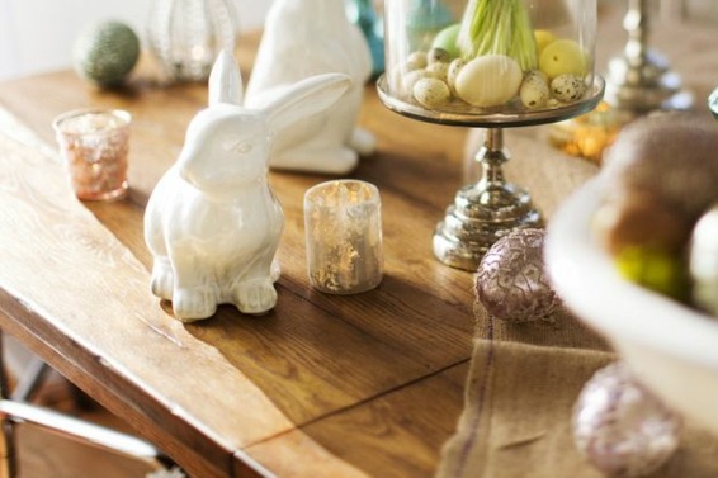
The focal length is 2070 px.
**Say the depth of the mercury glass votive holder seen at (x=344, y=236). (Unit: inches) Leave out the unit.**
54.7

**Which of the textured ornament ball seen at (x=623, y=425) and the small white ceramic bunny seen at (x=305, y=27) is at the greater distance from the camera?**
small white ceramic bunny

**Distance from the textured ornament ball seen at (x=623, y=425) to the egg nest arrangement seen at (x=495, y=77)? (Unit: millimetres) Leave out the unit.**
306

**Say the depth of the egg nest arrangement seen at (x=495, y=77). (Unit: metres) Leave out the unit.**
1.388

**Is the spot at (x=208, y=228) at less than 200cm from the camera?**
Yes

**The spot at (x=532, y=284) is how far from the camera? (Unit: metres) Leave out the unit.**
1.326

